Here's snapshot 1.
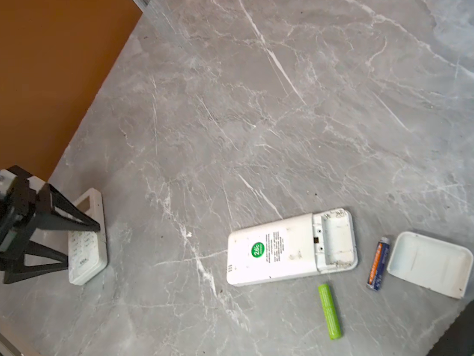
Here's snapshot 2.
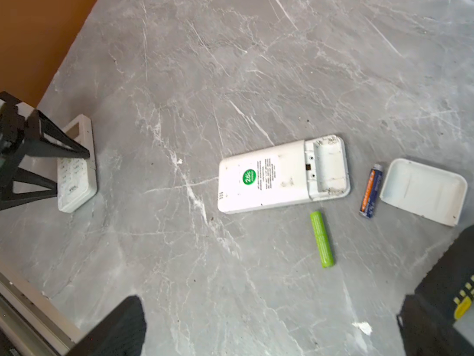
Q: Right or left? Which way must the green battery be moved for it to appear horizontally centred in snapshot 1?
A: left
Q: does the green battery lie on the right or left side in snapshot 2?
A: right
